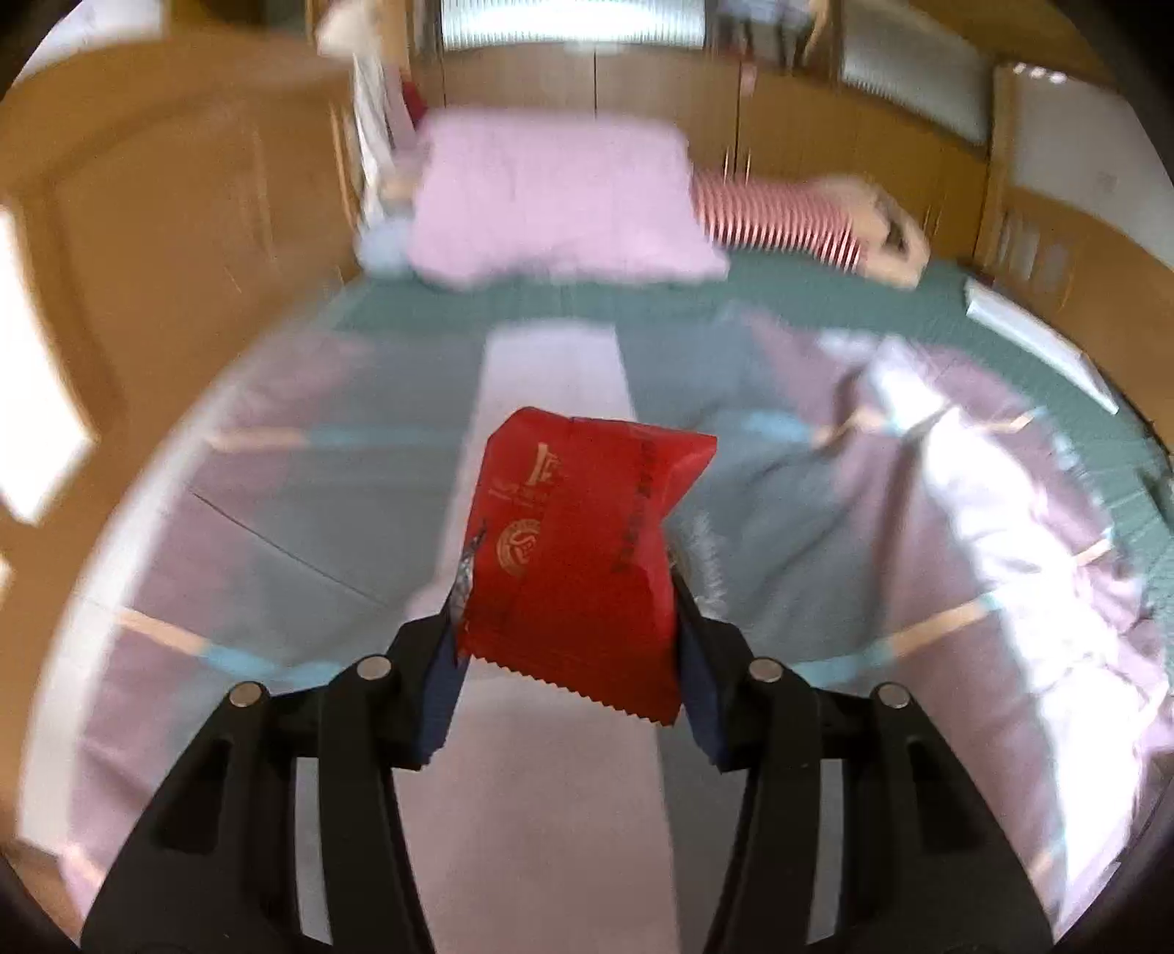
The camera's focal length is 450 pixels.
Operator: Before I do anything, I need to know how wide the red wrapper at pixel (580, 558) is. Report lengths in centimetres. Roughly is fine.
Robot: Roughly 5 centimetres.
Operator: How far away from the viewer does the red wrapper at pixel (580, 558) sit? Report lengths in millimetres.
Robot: Roughly 97 millimetres.
